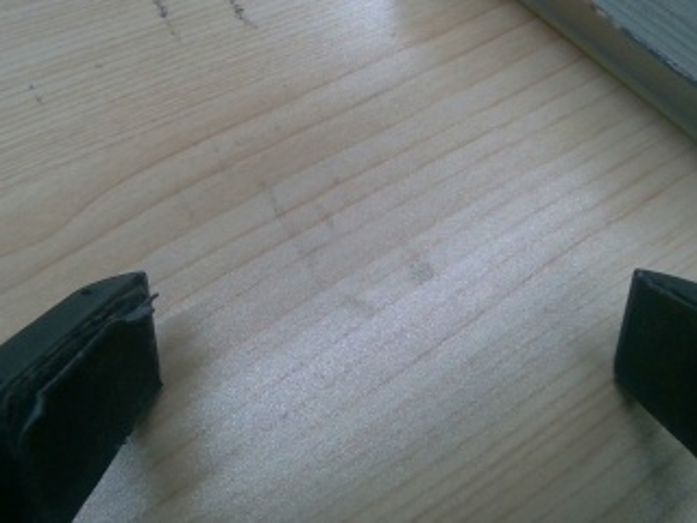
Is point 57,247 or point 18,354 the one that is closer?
point 18,354

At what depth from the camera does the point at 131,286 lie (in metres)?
0.078

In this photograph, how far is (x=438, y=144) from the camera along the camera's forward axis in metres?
0.124

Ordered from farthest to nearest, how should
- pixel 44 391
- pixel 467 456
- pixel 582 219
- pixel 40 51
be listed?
pixel 40 51, pixel 582 219, pixel 467 456, pixel 44 391

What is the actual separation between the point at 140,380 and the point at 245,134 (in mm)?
72

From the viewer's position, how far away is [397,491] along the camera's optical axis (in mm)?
90

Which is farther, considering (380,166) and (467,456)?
(380,166)

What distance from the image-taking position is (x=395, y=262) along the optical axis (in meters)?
0.110

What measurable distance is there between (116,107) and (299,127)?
0.052 meters

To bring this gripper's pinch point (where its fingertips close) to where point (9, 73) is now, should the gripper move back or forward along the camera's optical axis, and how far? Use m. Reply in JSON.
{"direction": "forward", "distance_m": 0.020}

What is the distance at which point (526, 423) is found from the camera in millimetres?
95

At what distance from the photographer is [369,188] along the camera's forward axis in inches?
4.65

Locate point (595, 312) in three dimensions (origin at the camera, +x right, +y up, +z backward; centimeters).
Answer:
(5.5, -1.1, -10.5)

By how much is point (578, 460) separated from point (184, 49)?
0.146m

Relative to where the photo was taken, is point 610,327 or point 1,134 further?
point 1,134

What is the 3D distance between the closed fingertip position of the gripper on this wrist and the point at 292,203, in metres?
0.030

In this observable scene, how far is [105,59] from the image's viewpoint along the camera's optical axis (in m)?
0.136

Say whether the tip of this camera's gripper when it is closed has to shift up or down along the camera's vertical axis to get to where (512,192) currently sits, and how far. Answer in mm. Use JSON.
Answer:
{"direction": "up", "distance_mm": 25}

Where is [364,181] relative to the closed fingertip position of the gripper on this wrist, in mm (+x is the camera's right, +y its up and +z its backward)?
(-3, 27, -5)

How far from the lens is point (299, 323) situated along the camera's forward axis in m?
0.103

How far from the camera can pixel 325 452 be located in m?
0.093

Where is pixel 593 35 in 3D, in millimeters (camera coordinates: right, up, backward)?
(68, 63, -132)

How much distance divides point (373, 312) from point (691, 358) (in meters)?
0.057

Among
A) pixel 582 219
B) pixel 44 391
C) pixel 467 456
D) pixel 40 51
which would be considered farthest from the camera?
pixel 40 51

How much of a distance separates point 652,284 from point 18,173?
0.474 feet

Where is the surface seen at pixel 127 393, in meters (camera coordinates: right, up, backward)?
(-0.036, -0.021, -0.075)

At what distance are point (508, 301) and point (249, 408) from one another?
61mm
